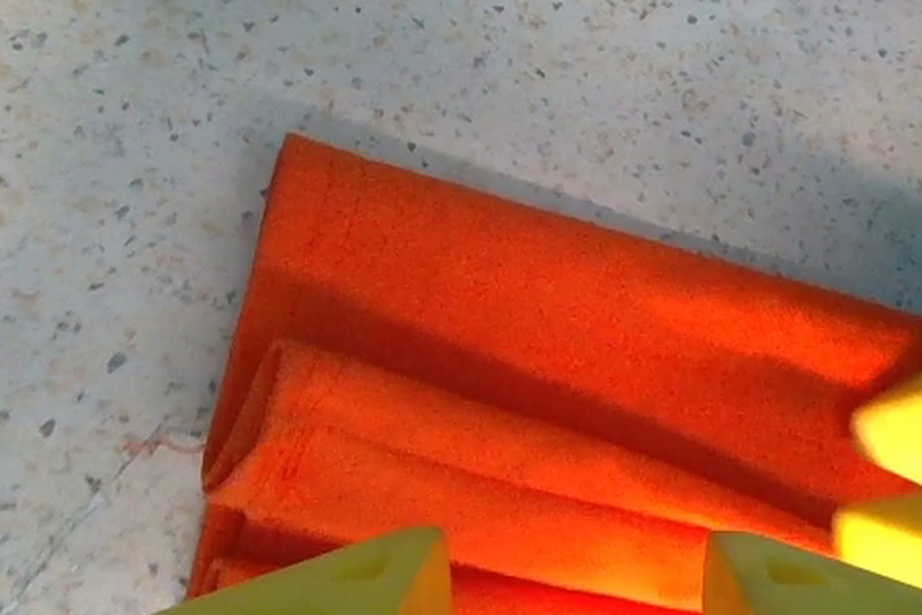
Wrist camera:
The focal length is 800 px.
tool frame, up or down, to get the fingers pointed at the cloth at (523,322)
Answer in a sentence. It's down in the gripper's frame.
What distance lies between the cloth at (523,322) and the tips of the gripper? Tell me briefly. About 11.5 cm.
